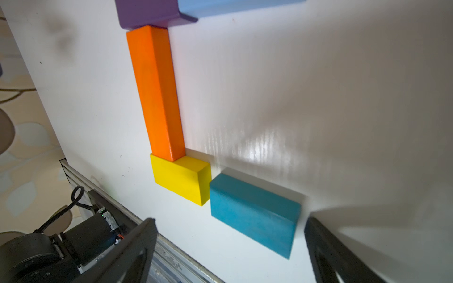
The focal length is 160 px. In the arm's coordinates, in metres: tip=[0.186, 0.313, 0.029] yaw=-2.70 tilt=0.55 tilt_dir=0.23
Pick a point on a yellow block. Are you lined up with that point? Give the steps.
Yellow block: pixel (181, 178)
Going straight down, the gripper lands at: (237, 217)
Gap right in the image: about -0.052 m
Gap up in the image: about 0.009 m
Image right, in the arm's axes = (cos(yaw), sin(yaw)) = (cos(-2.70), sin(-2.70)) = (-0.904, -0.427)
Image up, in the arm's axes = (-sin(yaw), cos(yaw)) = (0.427, -0.904)
Move = gap right * image right + gap up * image up = -0.052 * (-0.904, -0.427) + 0.009 * (0.427, -0.904) = (0.051, 0.014) m
New position = tip + move = (0.186, 0.313) + (0.051, 0.014) = (0.237, 0.327) m
Length of the move = sqrt(0.051^2 + 0.014^2) = 0.053 m
Lined up (within 0.02 m)? 0.053 >= 0.02, so no
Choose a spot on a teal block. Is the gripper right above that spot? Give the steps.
Teal block: pixel (252, 213)
Going straight down, the gripper lands at: (237, 217)
Gap right in the image: about 0.011 m
Gap up in the image: about 0.008 m
Image right, in the arm's axes = (cos(yaw), sin(yaw)) = (cos(-2.70), sin(-2.70)) = (-0.904, -0.427)
Image up, in the arm's axes = (-sin(yaw), cos(yaw)) = (0.427, -0.904)
Move = gap right * image right + gap up * image up = 0.011 * (-0.904, -0.427) + 0.008 * (0.427, -0.904) = (-0.007, -0.012) m
New position = tip + move = (0.186, 0.313) + (-0.007, -0.012) = (0.179, 0.301) m
Length of the move = sqrt((-0.007)^2 + (-0.012)^2) = 0.014 m
Lined up (within 0.02 m)? 0.014 < 0.02, so yes
